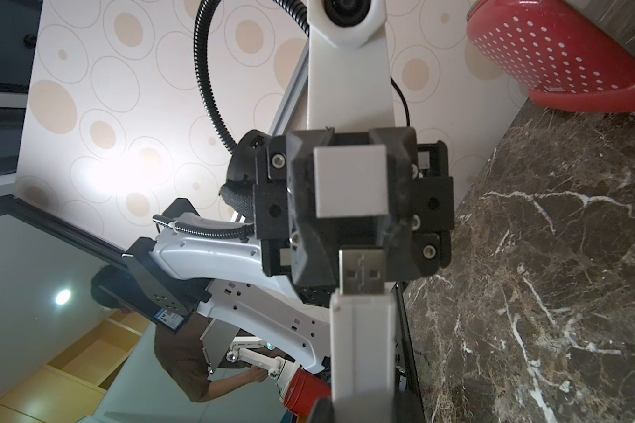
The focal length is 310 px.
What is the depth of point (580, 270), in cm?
31.5
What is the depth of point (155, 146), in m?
0.719
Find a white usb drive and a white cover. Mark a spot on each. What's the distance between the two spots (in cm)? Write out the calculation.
White usb drive: pixel (362, 346), depth ≈ 8.6 cm
White cover: pixel (349, 180), depth ≈ 7.8 cm
Offset in the image plane ≈ 4.2 cm
Depth offset = 8.6 − 7.8 = 0.8 cm
Distance = √(offset in the image plane² + depth offset²) = √(4.2² + 0.8²) = 4.3 cm
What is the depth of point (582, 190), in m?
0.362
